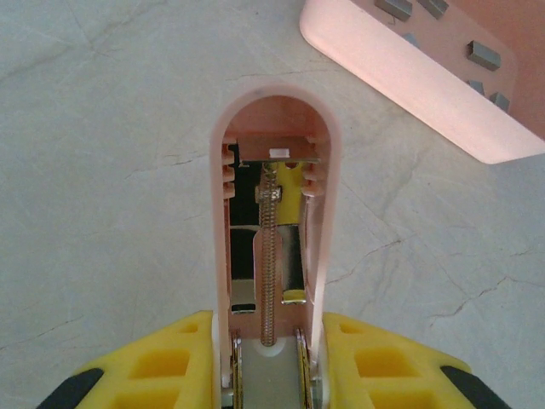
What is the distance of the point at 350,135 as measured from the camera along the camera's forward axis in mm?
198

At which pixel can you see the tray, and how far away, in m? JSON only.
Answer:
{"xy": [400, 72], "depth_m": 0.188}

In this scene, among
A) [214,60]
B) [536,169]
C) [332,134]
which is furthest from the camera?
[536,169]

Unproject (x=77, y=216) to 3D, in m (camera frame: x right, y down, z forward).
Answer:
(-0.082, 0.004, 0.142)

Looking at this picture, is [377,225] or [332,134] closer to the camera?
[332,134]

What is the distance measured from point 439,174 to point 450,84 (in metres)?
0.058

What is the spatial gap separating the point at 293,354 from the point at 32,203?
0.124 metres

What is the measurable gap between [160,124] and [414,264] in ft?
0.516

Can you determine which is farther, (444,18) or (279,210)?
(444,18)

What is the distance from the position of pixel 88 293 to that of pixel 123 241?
0.025 meters

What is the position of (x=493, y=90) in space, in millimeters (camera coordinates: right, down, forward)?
(169, -86, 248)

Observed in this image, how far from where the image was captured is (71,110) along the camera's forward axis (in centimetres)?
15.2

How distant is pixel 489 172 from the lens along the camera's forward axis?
0.228 m

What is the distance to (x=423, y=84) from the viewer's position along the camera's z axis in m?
0.187

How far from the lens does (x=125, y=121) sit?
0.521 feet

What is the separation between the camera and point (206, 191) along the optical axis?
163 millimetres

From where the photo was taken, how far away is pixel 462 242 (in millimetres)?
206

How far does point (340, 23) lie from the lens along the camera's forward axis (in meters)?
0.177
